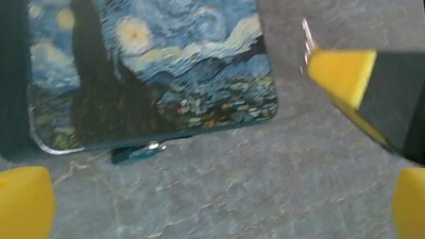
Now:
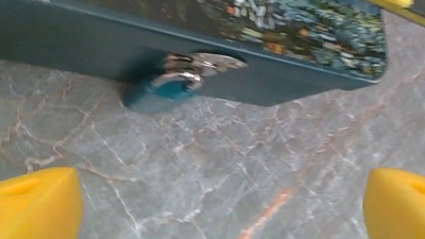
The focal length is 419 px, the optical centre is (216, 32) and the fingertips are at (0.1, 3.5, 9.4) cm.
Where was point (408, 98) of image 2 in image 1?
[331, 214]
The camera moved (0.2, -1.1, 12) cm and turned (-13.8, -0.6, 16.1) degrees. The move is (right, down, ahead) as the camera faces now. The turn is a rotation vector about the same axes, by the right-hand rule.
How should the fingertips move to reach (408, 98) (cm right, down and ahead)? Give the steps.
In image 1: (331, 214)
Lens distortion: small
Without the rotation = (331, 214) rotated by (13.8, 0.6, -16.1) degrees = (358, 69)
Parallax in x = 358 - 408 = -50 px
Pixels from centre = 358 - 216 = 142 px
Depth = (focal length · move right - pixels from centre · move ahead) / parallax = (419 · 0.2 - 142 · 12) / (-50) = (83.8 - 1704) / (-50) = -1620.2 / (-50) = 32.4 cm
Right of the camera = (x - centre x) · depth / focal length = (408 - 216) · 32.4 / 419 = 14.8 cm
Down from the camera = (y - centre y) · depth / focal length = (98 - 32) · 32.4 / 419 = 5.1 cm
Offset = (right, down, depth) - fingertips = (14.8, 5.1, 32.4) - (0.1, 3.5, 9.4) = (14.7, 1.6, 23.0) cm
Would closing now pinch that exact spot? no
